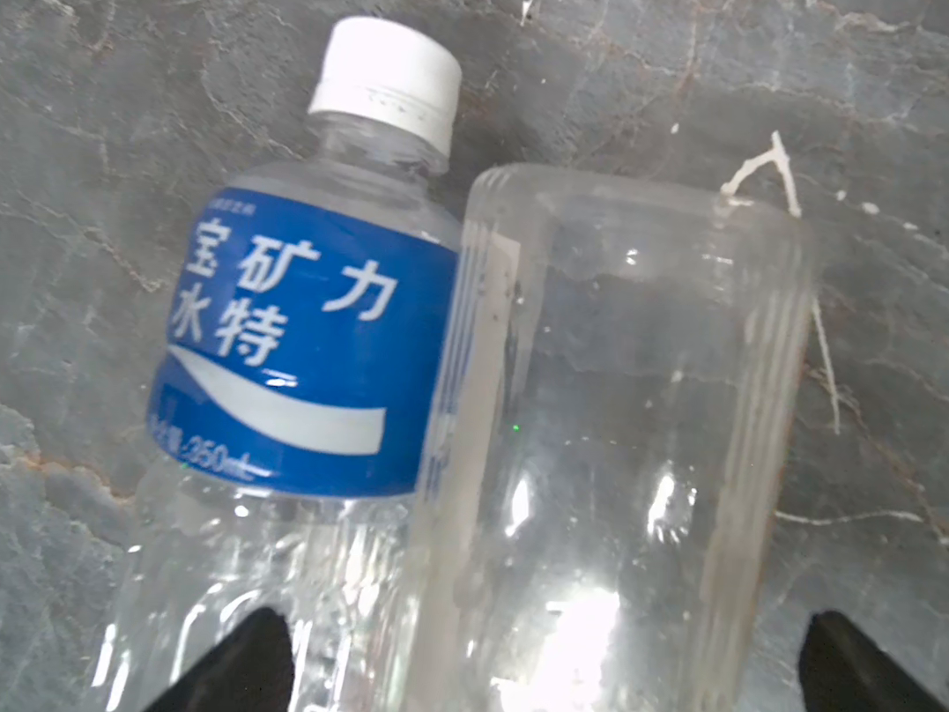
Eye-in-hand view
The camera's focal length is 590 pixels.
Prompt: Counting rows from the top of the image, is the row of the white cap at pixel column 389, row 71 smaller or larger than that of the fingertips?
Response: smaller

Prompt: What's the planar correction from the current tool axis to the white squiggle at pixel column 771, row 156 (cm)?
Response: right by 5.8 cm / up by 5.0 cm

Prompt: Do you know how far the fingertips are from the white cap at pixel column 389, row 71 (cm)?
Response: ~10.4 cm

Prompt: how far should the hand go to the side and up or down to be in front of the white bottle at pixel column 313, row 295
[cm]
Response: left by 4.0 cm / up by 4.1 cm

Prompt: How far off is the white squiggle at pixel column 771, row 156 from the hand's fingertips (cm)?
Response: ~11.5 cm

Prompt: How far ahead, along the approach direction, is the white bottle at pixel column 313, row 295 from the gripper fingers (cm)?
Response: ~3.1 cm

